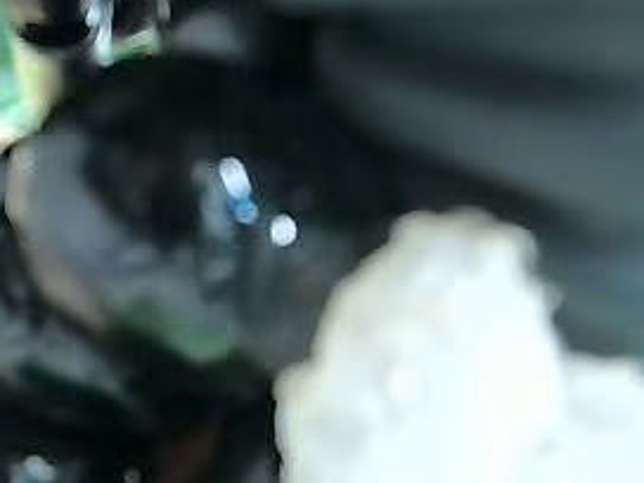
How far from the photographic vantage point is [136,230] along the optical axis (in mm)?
62

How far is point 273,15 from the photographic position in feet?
0.234

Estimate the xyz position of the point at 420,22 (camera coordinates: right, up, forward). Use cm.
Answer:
(0.7, 1.6, 6.3)

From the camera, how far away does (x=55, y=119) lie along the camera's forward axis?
0.068 metres

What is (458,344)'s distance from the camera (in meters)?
0.058

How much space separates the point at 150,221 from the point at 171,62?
0.015m

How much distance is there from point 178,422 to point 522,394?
0.033 metres

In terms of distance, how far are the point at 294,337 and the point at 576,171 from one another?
0.024 m

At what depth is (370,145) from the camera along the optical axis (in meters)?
0.070

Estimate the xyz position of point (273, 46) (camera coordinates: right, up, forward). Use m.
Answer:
(-0.005, 0.017, 0.072)

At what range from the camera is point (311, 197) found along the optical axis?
65 millimetres

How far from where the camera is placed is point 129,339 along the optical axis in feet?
0.215

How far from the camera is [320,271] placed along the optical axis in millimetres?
63

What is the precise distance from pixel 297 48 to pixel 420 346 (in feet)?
0.098

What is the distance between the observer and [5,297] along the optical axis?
69 mm

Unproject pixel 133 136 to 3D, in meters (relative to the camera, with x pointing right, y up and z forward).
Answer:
(-0.016, 0.009, 0.064)
